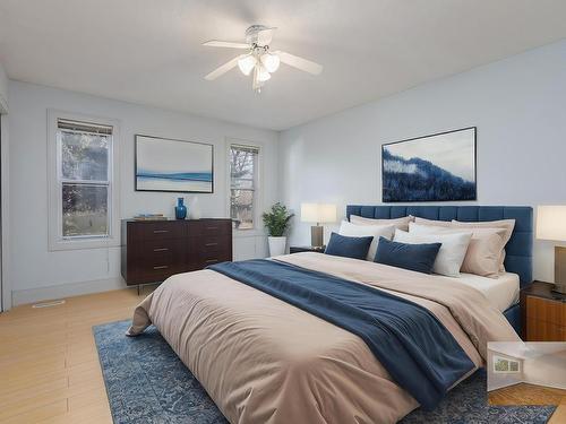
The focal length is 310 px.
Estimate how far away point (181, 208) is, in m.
4.43
